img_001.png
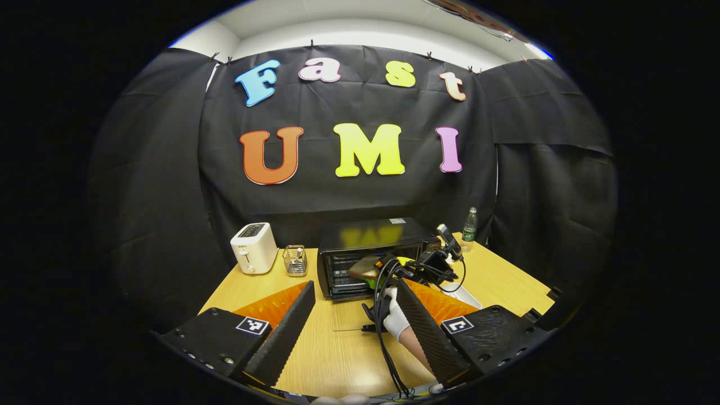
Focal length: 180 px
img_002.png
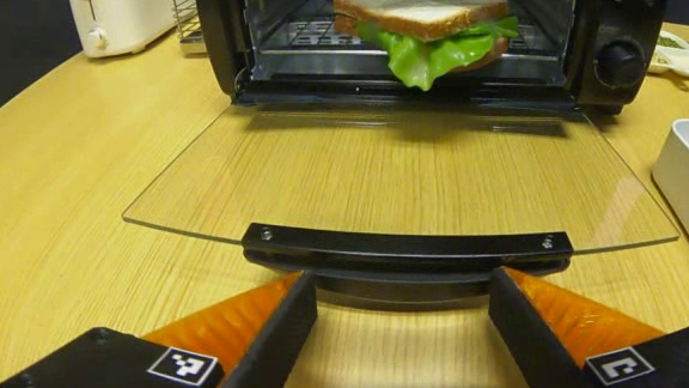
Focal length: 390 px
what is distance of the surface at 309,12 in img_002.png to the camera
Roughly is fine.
33 cm

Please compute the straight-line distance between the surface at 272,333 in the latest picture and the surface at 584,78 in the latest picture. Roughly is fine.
25 cm

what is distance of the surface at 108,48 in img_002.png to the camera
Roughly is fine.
40 cm

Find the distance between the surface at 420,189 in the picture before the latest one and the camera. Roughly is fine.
84 cm

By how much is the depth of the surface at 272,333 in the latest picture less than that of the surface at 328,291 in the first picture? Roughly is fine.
31 cm

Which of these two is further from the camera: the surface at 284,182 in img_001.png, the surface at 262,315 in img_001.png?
the surface at 284,182 in img_001.png

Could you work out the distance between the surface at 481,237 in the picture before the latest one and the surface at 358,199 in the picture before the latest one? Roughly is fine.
84 cm

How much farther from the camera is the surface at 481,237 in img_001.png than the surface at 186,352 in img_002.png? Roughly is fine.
85 cm

